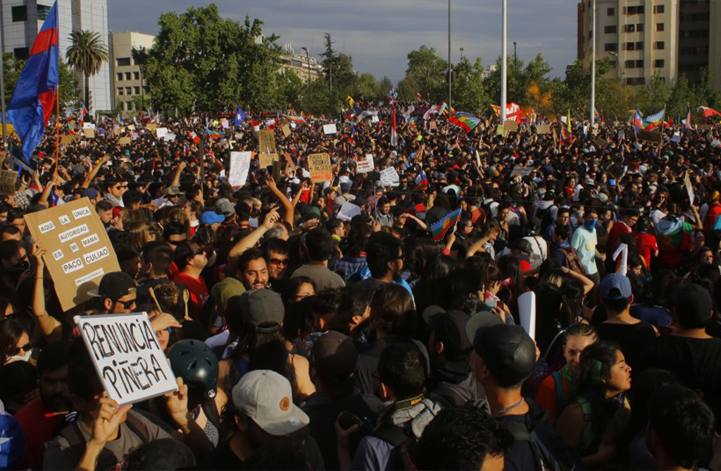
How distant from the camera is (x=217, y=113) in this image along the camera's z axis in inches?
2370

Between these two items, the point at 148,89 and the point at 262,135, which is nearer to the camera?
the point at 262,135

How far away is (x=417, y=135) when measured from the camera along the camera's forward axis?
36312mm

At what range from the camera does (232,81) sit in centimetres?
5928

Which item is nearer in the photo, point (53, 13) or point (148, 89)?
point (53, 13)

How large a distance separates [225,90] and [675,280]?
183ft

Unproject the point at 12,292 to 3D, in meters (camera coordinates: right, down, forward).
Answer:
(-2.78, 0.46, 6.18)

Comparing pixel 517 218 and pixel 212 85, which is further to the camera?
pixel 212 85

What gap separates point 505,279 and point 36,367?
3.77m

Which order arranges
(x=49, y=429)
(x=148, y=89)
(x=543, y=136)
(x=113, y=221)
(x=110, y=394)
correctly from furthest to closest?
(x=148, y=89) → (x=543, y=136) → (x=113, y=221) → (x=49, y=429) → (x=110, y=394)

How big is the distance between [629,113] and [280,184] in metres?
56.5

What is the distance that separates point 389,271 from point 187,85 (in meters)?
55.4

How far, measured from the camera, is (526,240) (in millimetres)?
7371

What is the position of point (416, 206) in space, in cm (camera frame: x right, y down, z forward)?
(85, -43, 1168)

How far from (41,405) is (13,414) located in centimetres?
25

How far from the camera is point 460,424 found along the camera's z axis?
8.82ft

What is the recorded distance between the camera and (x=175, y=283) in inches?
217

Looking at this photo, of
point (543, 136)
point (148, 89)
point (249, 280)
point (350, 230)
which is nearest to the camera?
point (249, 280)

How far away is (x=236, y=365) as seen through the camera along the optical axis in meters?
4.21

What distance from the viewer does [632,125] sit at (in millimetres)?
35281

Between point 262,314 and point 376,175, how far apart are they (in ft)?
38.3

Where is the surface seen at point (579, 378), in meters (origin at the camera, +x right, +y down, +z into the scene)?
(1.11, 0.72, 3.93)

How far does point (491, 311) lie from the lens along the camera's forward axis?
15.9 feet
